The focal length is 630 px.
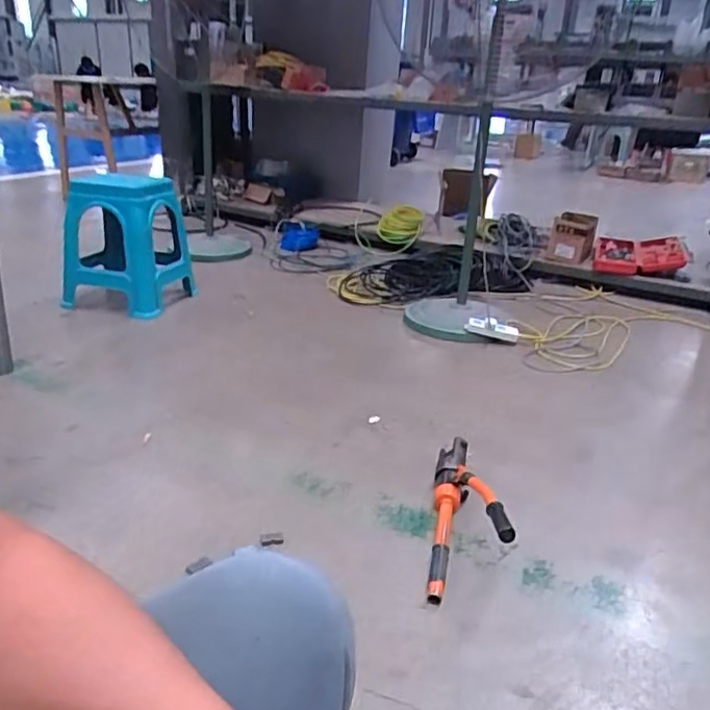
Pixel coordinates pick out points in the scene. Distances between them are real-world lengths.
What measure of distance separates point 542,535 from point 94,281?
65.94 inches

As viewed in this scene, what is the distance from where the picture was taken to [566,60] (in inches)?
99.55

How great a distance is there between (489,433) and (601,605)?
1.694 feet

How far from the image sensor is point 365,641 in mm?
962

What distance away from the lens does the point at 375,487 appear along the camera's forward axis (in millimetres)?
1326

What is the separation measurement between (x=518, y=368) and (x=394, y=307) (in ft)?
1.96

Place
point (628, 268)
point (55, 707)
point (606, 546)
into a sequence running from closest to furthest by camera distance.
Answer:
point (55, 707)
point (606, 546)
point (628, 268)

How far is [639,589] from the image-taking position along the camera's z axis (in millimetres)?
1087

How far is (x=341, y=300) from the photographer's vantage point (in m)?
2.44

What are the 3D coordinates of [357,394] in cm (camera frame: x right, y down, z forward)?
(0.8, 10.8, 174.8)

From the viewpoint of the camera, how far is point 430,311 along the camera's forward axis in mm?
2230

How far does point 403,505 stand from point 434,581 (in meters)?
0.23

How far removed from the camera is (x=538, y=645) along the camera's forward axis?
978 mm

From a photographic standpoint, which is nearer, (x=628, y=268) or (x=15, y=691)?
(x=15, y=691)

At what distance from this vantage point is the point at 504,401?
66.92 inches

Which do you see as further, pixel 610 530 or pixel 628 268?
pixel 628 268

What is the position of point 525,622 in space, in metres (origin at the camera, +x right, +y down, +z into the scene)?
(0.279, 0.437, 1.022)

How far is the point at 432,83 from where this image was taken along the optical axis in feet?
8.85

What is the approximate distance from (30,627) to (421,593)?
0.83 meters

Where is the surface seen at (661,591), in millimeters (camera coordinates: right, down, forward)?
(535, 413, 1089)

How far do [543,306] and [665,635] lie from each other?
63.55 inches

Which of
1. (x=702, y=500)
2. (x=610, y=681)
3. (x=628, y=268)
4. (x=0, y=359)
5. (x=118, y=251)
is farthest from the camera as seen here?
(x=628, y=268)
